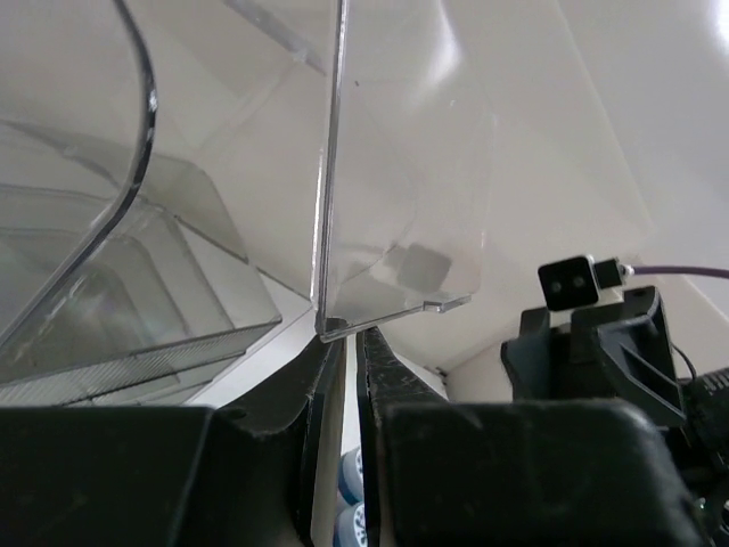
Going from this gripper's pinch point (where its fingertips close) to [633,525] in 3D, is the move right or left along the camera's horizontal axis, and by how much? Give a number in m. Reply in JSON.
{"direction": "right", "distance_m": 0.023}

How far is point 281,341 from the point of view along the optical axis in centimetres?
65.9

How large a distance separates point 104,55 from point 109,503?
0.60 meters

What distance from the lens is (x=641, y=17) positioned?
0.59m

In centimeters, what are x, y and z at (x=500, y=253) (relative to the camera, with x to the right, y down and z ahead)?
(25.3, -5.0, 84.8)

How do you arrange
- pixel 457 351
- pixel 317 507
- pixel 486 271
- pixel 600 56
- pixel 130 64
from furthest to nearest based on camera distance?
1. pixel 457 351
2. pixel 486 271
3. pixel 600 56
4. pixel 130 64
5. pixel 317 507

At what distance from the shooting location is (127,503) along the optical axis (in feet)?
0.10

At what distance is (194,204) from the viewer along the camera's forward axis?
44.9 cm

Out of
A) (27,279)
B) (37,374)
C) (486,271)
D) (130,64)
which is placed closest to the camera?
(37,374)

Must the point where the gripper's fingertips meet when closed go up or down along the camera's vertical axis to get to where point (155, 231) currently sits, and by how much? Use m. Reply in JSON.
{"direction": "up", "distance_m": 0.066}

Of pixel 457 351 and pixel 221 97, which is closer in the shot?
pixel 221 97

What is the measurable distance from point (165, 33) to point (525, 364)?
506 mm

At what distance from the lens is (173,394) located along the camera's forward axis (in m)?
0.45

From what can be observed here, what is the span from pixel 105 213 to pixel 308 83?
28.5 centimetres

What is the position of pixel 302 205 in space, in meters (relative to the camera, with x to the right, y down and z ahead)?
(-0.100, -0.114, 0.686)

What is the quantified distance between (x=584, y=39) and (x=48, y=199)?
2.165 ft

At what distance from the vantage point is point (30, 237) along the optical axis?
1.328ft

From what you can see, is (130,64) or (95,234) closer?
(95,234)

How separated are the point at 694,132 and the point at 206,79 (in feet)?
2.54

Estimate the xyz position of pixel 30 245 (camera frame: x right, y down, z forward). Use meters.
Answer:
(-0.310, -0.032, 0.405)

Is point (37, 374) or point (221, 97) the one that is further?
point (221, 97)

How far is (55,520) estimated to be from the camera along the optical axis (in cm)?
2.9

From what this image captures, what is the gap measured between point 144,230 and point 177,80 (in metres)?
0.19

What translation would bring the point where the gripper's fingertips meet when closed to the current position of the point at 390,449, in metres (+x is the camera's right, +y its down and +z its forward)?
(0.008, -0.003, -0.115)

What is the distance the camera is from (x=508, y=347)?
258mm

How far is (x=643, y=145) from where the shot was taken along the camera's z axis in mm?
738

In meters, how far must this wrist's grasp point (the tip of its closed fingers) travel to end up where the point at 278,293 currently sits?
0.60
